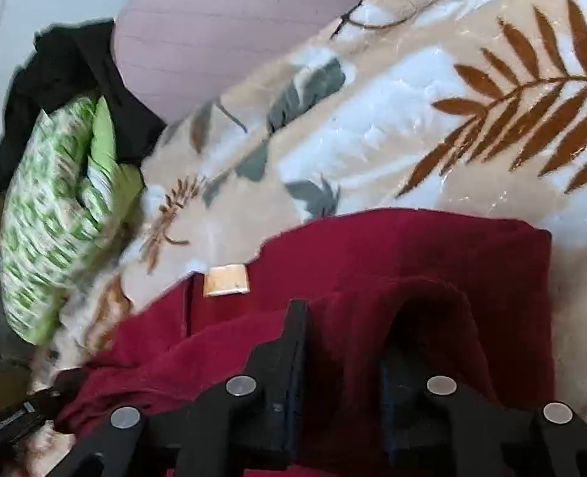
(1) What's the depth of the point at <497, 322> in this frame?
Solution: about 119mm
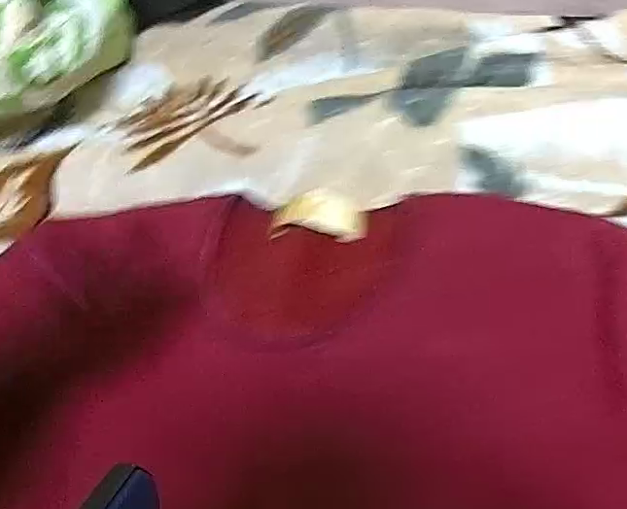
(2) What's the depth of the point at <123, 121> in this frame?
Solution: about 455mm
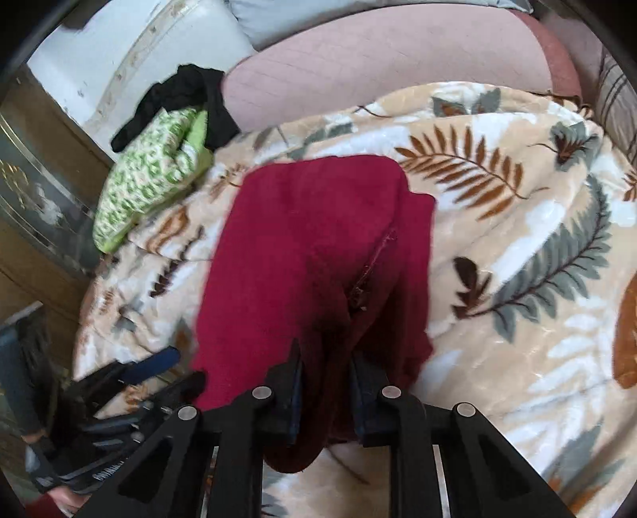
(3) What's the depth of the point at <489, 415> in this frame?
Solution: about 112mm
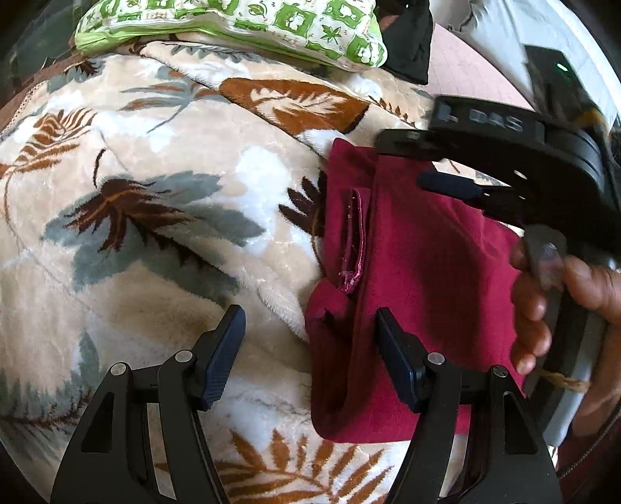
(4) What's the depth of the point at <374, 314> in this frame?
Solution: about 117mm
